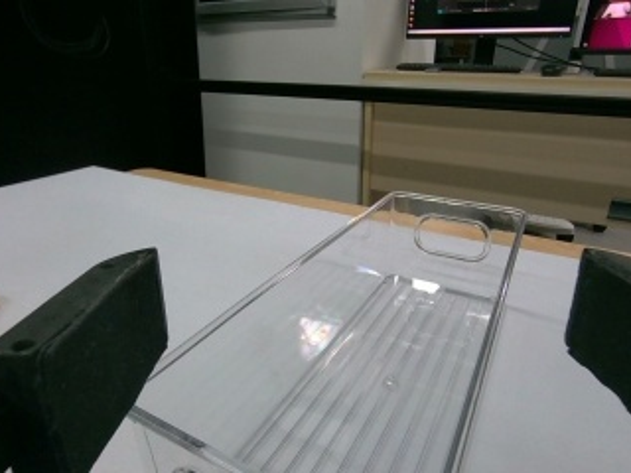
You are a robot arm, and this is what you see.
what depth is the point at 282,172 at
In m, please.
1.77

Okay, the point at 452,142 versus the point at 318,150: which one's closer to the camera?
point at 452,142

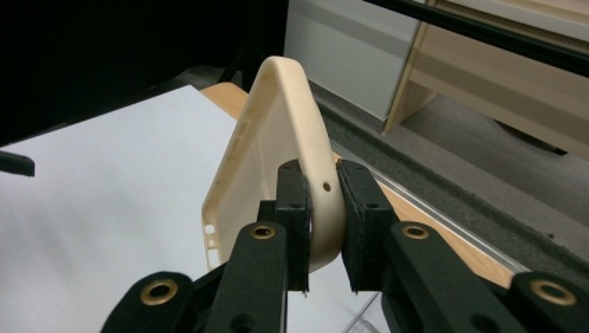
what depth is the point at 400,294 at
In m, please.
0.07

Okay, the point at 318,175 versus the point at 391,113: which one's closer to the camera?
point at 318,175

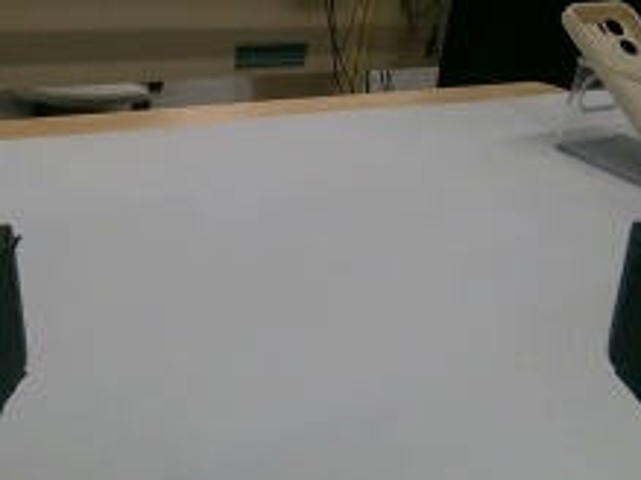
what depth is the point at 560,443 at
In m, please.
0.25

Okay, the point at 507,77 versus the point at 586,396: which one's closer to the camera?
point at 586,396

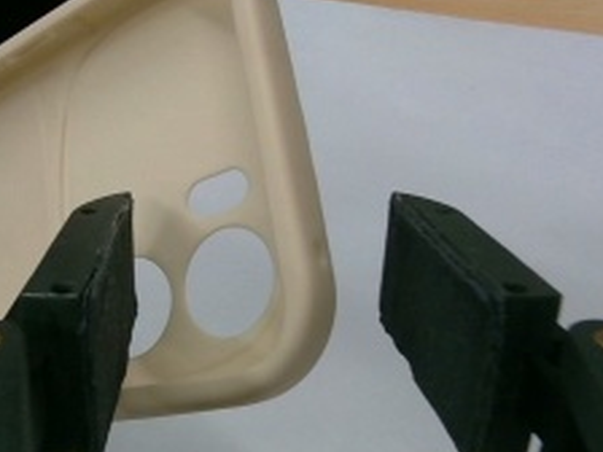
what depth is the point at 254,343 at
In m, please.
0.09

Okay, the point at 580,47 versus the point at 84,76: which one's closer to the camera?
point at 84,76

